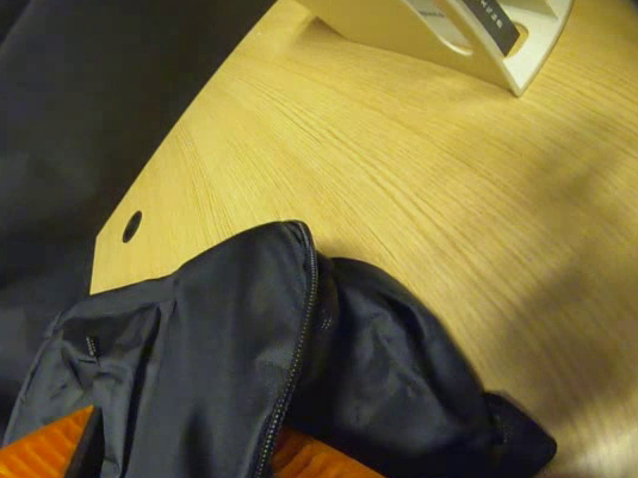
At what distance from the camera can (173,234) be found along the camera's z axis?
452 mm

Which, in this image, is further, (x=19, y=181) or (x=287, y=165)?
(x=19, y=181)

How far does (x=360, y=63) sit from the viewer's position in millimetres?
346

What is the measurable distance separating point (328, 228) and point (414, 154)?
91mm

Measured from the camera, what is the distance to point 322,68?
38.4cm

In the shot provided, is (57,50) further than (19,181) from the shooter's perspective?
No

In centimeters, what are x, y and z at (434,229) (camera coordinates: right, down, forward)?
(7.4, -0.7, 23.3)

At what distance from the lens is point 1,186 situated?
0.499 m

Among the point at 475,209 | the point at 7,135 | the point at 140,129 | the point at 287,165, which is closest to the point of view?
the point at 475,209

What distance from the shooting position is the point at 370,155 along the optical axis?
296mm

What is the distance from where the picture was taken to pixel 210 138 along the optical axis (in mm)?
509

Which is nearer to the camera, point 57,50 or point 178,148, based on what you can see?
point 57,50

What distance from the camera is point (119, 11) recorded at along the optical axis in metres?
0.434

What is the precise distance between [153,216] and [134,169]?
0.174 meters

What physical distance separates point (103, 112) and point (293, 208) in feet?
1.442

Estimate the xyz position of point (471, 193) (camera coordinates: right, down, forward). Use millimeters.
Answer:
(99, -32, 226)

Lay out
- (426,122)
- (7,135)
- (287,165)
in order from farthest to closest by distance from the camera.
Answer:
(7,135) → (287,165) → (426,122)

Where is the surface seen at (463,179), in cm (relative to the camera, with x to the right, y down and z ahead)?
(9.7, -4.2, 23.5)

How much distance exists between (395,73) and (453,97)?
7.4cm

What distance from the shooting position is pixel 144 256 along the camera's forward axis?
1.595 ft

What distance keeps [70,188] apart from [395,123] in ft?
1.942

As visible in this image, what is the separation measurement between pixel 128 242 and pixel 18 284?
0.357 m

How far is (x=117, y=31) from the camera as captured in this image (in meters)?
0.455
